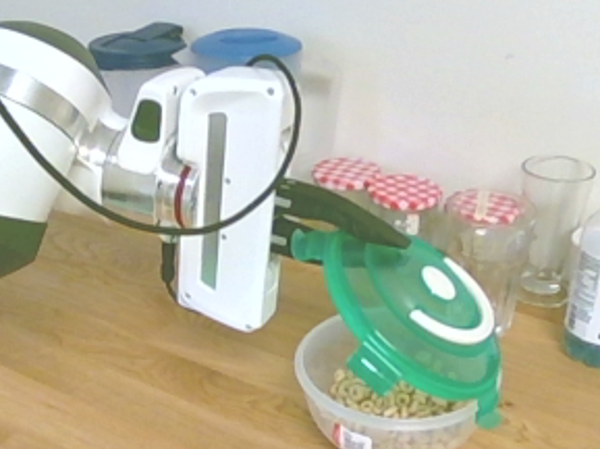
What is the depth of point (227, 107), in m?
0.564
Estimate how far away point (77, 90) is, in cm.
55.5
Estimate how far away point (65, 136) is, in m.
0.554
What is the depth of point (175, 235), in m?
0.632
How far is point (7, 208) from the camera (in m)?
0.525
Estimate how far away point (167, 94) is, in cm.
56.7
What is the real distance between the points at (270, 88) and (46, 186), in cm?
16.5
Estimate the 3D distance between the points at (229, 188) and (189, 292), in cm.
10.2
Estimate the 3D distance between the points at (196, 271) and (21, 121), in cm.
17.7
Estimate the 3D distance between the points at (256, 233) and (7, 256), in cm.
17.4
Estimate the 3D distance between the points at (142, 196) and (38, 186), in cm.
7.8
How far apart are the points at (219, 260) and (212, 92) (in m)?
0.132
